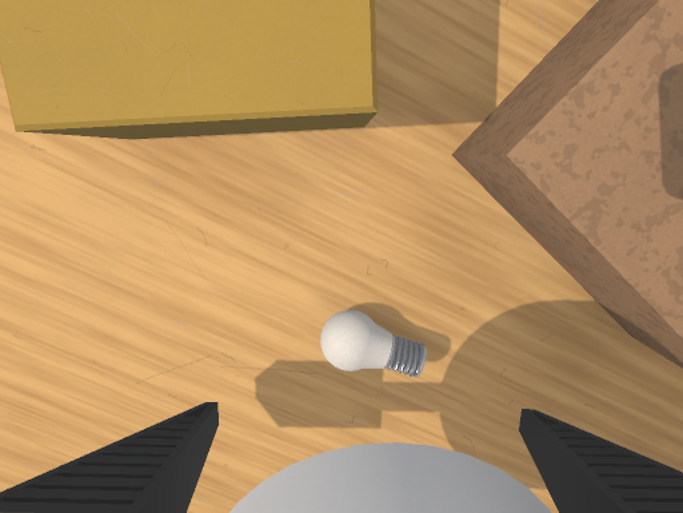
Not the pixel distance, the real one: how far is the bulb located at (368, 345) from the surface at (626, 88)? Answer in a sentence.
A string stretched from the bulb located at (368, 345) to the surface at (626, 88) would measure 9.2 centimetres.
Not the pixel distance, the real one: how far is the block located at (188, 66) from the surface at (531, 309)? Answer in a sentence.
A string stretched from the block located at (188, 66) to the surface at (531, 309) would measure 13.0 centimetres.
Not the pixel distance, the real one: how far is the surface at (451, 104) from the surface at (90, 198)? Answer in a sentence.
A string stretched from the surface at (451, 104) to the surface at (90, 198) would measure 12.1 centimetres.
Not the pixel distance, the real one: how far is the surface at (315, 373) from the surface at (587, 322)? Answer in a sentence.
A string stretched from the surface at (315, 373) to the surface at (587, 322) would measure 9.9 centimetres.
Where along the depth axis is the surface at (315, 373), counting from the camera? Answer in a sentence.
The surface at (315, 373) appears at a camera distance of 15.3 centimetres.
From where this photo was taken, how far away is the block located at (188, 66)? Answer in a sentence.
From the viewpoint of this photo, the block located at (188, 66) is 8.2 centimetres away.
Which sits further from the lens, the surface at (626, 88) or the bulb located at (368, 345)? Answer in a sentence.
Between the bulb located at (368, 345) and the surface at (626, 88), the greater distance from the camera belongs to the bulb located at (368, 345).
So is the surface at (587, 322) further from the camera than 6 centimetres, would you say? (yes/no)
Yes.
